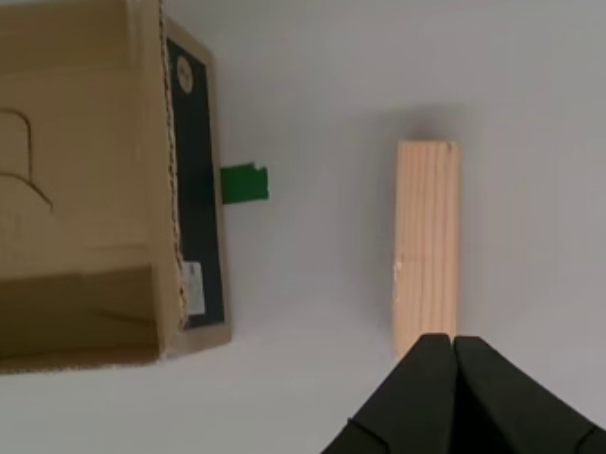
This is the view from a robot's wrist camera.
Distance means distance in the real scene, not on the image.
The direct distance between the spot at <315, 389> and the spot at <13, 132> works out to 10.9 inches.
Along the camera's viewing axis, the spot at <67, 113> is 20.1 inches out.
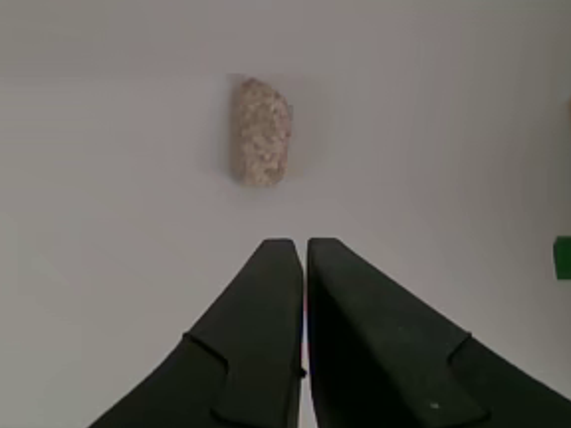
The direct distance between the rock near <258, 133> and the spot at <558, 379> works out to 8.2 inches.
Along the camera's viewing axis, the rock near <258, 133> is 16.3 inches out.
